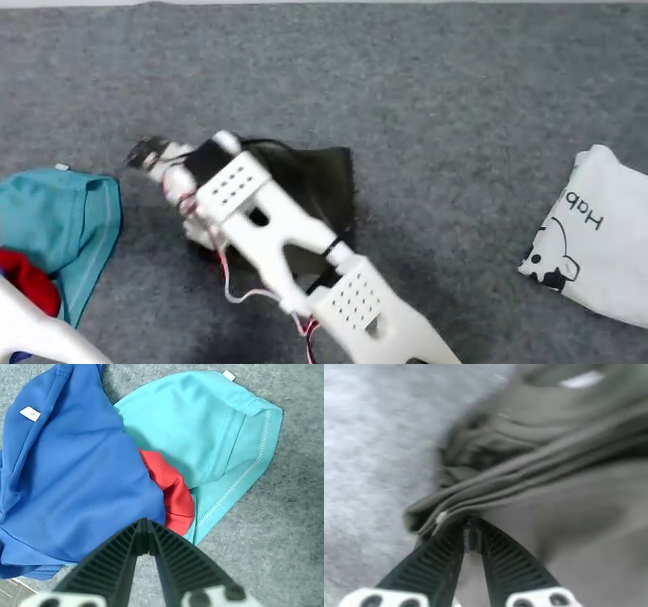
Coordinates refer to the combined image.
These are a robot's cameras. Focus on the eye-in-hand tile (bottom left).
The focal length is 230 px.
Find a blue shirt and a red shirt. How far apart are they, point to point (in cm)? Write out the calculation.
Blue shirt: at (71, 476), depth: about 19.8 cm
Red shirt: at (175, 497), depth: about 20.2 cm
Offset in the image plane: about 9.1 cm
Depth offset = 20.2 - 19.8 = 0.4 cm
Straight-line distance = sqrt(offset in the image plane^2 + depth offset^2) = sqrt(9.1^2 + 0.4^2) = 9.1 cm
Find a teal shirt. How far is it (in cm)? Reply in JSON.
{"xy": [202, 430], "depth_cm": 22.3}
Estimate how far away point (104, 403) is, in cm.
21.9
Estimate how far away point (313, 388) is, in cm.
21.7
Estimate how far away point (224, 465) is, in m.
0.226
